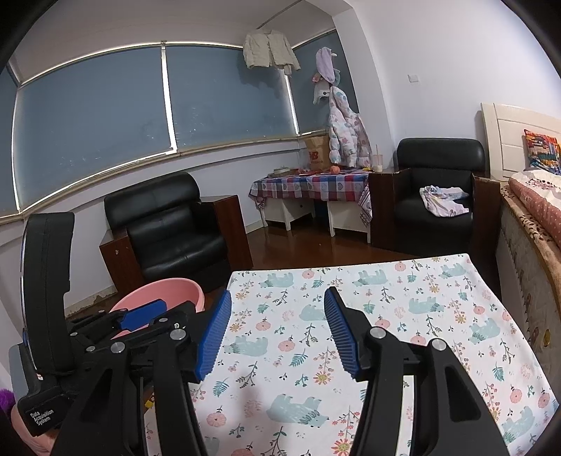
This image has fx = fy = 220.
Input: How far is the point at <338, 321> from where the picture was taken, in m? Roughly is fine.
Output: 0.09 m or so.
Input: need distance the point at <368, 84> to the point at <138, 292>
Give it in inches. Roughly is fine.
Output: Roughly 86 in in a straight line.
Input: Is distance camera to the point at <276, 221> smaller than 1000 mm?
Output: no
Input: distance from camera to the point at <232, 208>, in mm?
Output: It's 1306 mm away.
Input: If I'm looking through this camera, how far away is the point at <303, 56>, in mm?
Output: I'd say 1907 mm.
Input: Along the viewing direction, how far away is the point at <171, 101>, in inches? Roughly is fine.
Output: About 58 in from the camera.
